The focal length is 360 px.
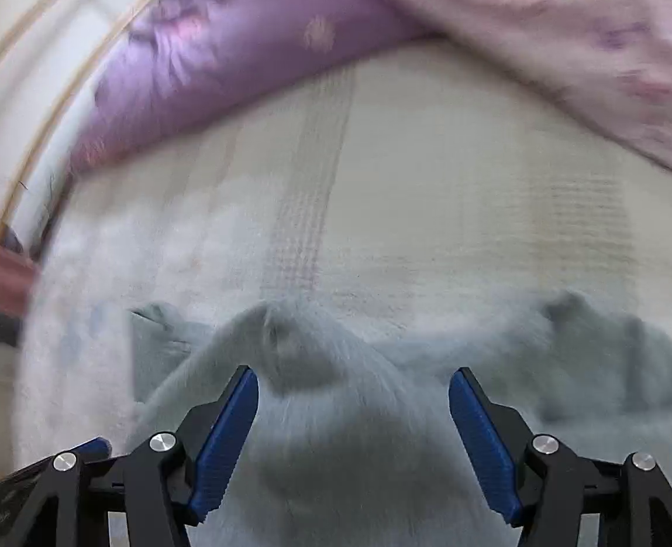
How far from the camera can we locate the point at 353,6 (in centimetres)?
34.6

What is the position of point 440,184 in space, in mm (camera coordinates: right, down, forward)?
(92, -79, 303)

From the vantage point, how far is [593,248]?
0.740ft

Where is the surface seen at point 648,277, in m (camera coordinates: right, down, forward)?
(0.236, 0.001, 0.196)

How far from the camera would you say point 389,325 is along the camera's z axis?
0.28 meters

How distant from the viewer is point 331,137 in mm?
382

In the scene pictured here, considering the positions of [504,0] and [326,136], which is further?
[326,136]

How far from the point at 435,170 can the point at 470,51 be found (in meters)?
0.17

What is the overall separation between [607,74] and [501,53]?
110mm

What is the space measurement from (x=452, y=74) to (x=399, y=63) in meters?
0.07

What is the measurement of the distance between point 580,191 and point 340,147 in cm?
24.5

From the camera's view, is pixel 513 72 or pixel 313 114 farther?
pixel 313 114

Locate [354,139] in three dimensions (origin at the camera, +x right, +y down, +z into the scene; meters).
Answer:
(0.018, -0.143, 0.366)

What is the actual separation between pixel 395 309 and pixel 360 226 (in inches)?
3.38

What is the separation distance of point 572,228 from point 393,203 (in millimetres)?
159

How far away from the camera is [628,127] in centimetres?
22.1

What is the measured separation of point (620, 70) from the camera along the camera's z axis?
7.88 inches

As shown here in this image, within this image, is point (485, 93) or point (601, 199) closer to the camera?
point (601, 199)

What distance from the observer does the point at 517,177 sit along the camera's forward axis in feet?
0.89

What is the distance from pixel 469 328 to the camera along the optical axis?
251mm

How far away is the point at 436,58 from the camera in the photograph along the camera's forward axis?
0.35m
